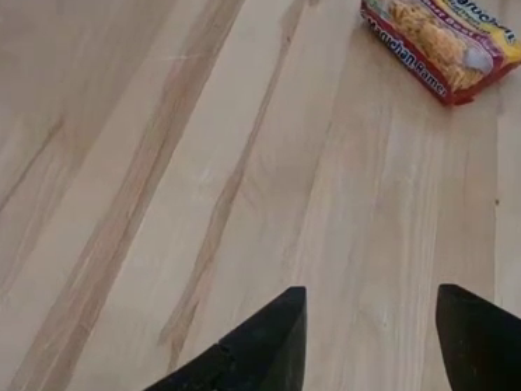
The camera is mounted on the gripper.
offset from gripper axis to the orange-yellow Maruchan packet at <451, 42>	Right 3.4in, then up 2.6in.
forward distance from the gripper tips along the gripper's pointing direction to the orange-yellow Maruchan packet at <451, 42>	11.3in.
